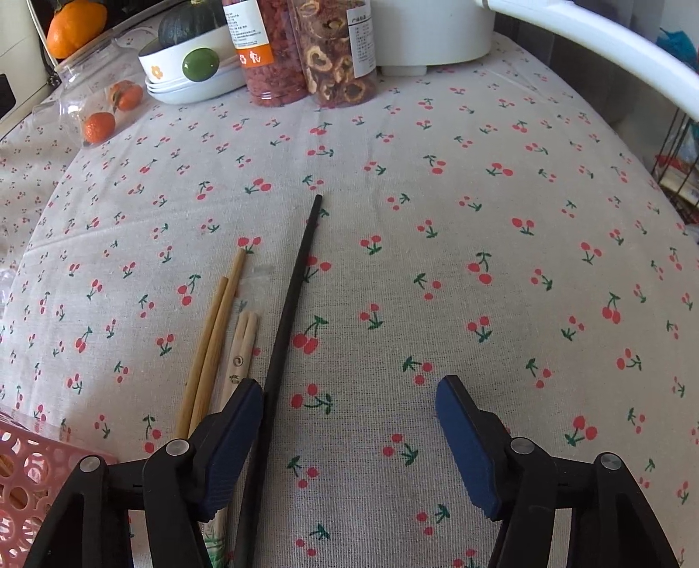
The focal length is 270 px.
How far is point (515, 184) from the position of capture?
166 millimetres

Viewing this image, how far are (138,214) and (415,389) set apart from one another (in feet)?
0.691

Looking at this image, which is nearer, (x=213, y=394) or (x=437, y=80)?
(x=213, y=394)

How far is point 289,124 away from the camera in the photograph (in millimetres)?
215

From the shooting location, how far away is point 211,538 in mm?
92

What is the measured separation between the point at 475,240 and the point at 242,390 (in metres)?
0.125

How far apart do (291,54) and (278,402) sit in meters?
0.242

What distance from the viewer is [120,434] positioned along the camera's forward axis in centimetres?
11.7

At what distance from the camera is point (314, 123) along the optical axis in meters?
0.212

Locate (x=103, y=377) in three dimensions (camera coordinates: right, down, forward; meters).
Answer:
(-0.134, 0.046, 0.132)

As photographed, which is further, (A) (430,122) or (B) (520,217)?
(A) (430,122)

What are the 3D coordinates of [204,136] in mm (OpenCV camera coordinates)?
(-121, -130, 223)

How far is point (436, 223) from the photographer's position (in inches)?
6.19

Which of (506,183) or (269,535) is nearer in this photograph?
(269,535)

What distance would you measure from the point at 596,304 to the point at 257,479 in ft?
0.563

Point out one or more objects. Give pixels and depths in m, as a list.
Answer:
- black chopstick [293,306]: 0.141 m

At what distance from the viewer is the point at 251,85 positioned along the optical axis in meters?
0.222

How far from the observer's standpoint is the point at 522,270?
0.139 m
